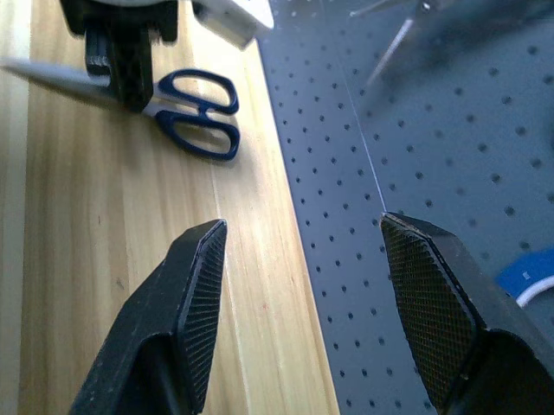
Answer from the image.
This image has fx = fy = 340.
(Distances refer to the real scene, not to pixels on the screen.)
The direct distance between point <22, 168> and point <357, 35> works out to 30.3cm.
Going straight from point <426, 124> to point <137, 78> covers 22.6cm.
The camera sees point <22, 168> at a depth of 20.8cm.
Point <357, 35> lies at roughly 33.1cm from the camera.
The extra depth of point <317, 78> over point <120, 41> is 15.9cm.
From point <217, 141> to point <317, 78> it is 13.0cm.
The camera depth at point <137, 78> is 24.0cm.
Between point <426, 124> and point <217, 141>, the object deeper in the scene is point <217, 141>.
